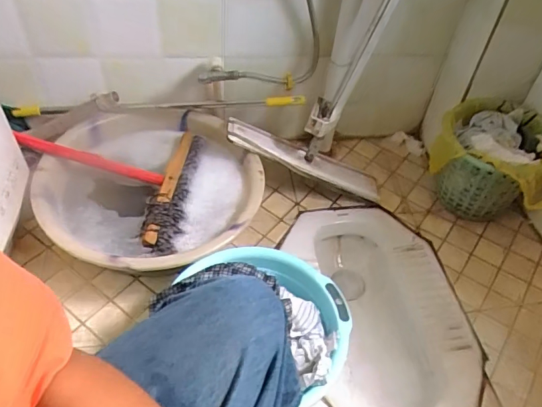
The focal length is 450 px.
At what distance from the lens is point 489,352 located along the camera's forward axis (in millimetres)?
960

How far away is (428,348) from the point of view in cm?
98.7

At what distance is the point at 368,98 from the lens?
123.8cm

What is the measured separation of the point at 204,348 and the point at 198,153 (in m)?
0.795

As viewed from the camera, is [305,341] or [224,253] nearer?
[305,341]

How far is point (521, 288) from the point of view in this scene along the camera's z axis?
3.526ft

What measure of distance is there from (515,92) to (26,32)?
1.280 m

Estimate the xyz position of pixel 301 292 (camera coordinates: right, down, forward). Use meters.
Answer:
(0.061, 0.179, 0.914)

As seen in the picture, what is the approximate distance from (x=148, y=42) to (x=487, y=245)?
0.983 meters

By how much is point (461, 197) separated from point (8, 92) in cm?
120.7

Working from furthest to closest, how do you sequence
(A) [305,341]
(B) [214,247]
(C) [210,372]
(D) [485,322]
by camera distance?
(D) [485,322] → (B) [214,247] → (A) [305,341] → (C) [210,372]

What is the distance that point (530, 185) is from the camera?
101.0 centimetres

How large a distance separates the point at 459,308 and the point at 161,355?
0.832 metres

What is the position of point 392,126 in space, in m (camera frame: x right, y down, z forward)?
(0.366, -0.232, 1.364)

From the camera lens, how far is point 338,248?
1.242m

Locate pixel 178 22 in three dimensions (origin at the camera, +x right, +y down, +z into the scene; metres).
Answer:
(-0.177, -0.345, 0.864)

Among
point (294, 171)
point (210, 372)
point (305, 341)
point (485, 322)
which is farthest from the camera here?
point (294, 171)

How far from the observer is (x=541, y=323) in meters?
1.010

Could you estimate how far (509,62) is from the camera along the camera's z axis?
1174 millimetres

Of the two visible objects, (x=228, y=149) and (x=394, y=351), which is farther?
(x=228, y=149)

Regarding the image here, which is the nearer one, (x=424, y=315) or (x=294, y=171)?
(x=424, y=315)

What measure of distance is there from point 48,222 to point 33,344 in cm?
77.7

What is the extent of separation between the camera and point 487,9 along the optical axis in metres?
1.211
